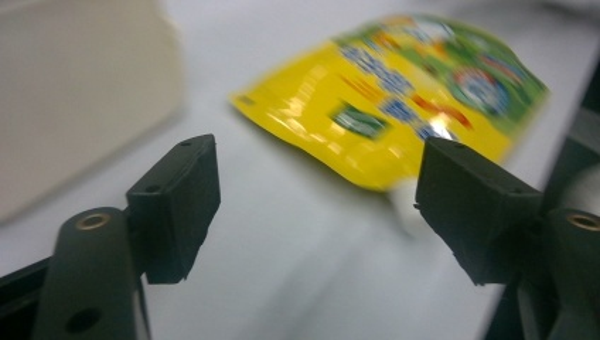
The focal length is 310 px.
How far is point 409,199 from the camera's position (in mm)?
146

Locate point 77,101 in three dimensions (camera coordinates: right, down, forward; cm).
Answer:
(-9.7, -3.0, 13.3)

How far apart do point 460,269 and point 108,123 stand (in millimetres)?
189

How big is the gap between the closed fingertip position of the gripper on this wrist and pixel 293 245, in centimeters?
6.0

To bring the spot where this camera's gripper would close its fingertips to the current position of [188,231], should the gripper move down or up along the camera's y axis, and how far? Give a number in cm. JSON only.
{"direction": "down", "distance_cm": 2.1}

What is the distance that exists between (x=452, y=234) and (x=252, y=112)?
5.45 inches

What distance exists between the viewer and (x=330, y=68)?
0.213 m

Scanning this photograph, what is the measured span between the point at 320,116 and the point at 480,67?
0.125 metres

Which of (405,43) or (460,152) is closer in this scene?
(460,152)

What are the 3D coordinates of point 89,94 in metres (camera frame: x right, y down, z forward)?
(-0.093, -0.034, 0.135)

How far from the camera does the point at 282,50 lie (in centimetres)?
25.0

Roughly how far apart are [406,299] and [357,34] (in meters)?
0.200

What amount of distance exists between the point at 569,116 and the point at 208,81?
10.59 inches

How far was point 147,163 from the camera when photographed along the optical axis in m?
0.172

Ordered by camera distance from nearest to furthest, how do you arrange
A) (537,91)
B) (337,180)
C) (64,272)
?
(64,272) → (337,180) → (537,91)

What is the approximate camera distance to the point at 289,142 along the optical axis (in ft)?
0.584

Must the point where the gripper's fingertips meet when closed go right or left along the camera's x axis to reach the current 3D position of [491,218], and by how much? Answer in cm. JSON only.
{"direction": "right", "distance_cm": 4.3}

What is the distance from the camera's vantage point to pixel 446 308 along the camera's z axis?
138mm

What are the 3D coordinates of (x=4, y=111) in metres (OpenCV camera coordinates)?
(-0.110, -0.022, 0.114)

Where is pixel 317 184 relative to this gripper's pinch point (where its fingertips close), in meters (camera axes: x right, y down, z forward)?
(0.005, 0.013, 0.065)

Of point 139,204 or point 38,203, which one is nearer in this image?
point 139,204

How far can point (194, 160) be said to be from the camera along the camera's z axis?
0.289 feet

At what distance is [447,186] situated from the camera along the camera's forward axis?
0.092 metres

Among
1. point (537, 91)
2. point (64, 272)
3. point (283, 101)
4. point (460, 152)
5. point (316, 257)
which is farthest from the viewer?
point (537, 91)

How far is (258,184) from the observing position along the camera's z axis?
170mm

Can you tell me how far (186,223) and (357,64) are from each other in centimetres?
17.5

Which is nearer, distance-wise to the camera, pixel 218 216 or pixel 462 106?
pixel 218 216
